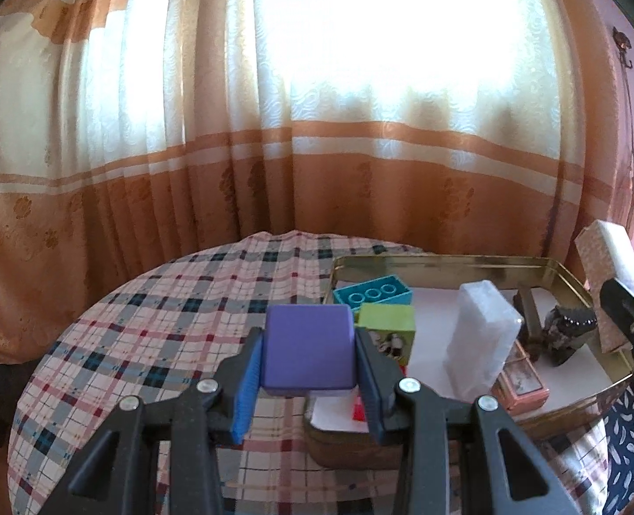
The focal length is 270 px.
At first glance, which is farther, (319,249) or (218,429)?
(319,249)

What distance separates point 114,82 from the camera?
59.2 centimetres

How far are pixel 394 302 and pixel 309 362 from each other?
5.32 inches

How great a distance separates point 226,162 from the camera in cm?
55.6

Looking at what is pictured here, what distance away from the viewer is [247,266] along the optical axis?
0.361m

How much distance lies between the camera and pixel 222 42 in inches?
16.93

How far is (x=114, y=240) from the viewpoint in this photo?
2.949 feet

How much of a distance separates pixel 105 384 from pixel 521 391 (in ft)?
1.143

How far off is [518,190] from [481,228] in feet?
0.381

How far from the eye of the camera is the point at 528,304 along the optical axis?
0.680 feet

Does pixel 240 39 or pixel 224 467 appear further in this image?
pixel 240 39

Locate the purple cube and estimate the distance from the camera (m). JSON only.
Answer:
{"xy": [309, 349], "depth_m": 0.105}

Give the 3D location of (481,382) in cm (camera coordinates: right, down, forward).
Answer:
(11.3, 8.4, 14.5)

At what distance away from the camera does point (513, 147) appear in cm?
39.5

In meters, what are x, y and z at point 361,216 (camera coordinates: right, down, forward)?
(0.089, -0.083, 0.534)

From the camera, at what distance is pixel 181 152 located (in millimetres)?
596

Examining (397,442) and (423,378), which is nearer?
(397,442)

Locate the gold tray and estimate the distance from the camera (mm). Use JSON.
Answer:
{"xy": [447, 262], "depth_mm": 273}

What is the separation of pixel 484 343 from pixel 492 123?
1.482 feet
